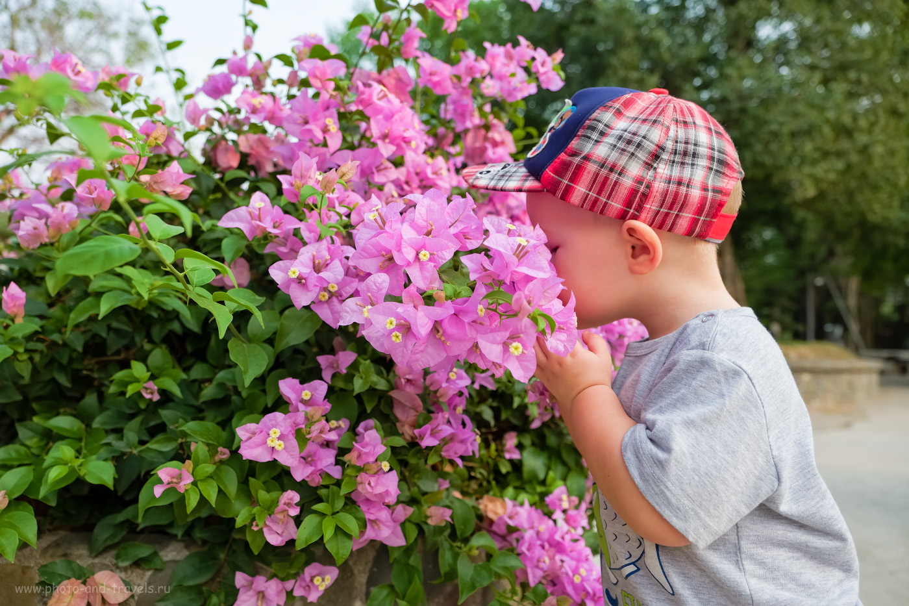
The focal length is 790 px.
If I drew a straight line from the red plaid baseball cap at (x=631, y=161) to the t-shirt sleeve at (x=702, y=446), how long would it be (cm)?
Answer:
Roughly 24.4 cm.
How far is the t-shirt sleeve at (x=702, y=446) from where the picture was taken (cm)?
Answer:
Roughly 58.7 cm.
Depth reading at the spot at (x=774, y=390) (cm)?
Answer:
Roughly 62.0 cm.
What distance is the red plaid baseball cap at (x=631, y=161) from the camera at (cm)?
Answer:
Roughly 67.0 cm.
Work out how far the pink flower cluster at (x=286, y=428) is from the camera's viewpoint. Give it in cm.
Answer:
Roughly 64.9 cm.
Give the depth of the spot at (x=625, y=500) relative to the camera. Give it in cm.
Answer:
Roughly 60.4 cm.
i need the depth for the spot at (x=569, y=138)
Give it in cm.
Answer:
Roughly 69.5 cm.
